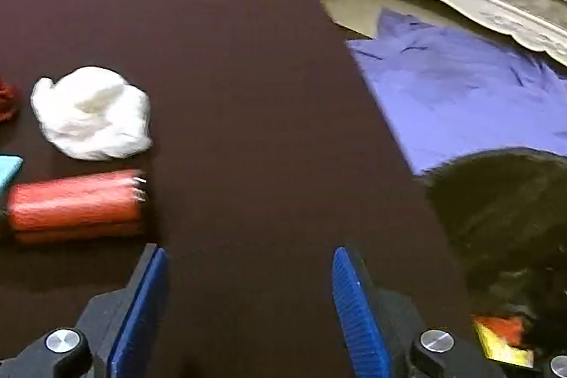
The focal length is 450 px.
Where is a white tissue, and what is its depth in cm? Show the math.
Pixel: (91, 114)
Edge pixels: (88, 66), (92, 160)
Span in pixels = √((92 - 88)² + (160 - 66)²) = 94 px
Real span ≈ 3.9 cm
Distance = focal length · real span / span in pixels = 450 · 3.9 / 94 = 18.7 cm
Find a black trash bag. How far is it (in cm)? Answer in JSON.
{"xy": [558, 245], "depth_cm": 29.0}
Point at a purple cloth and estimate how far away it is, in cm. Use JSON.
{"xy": [453, 92], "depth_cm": 121.6}
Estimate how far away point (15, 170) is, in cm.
18.2
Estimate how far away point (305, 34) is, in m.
0.264
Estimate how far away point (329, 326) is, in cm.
13.6
